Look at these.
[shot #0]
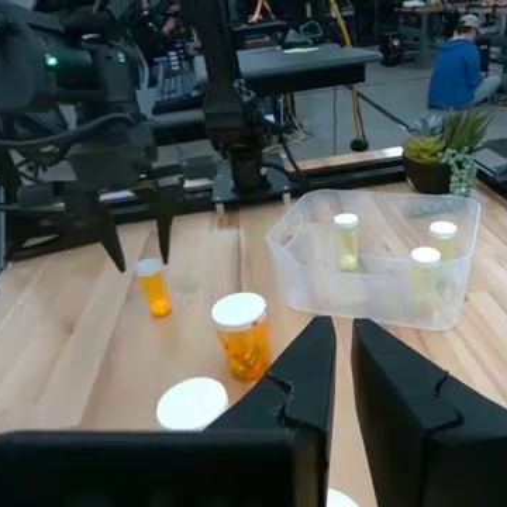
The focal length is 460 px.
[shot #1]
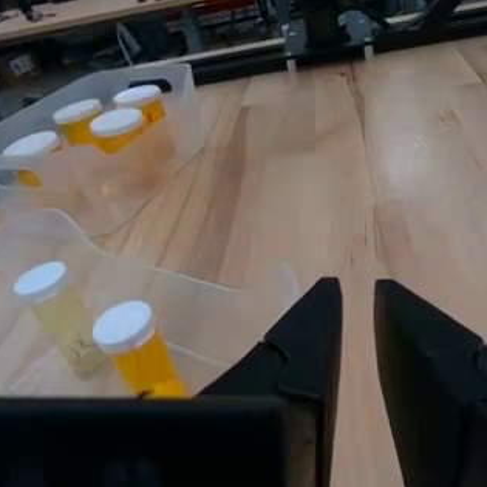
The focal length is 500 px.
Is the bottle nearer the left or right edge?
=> left
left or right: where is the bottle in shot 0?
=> right
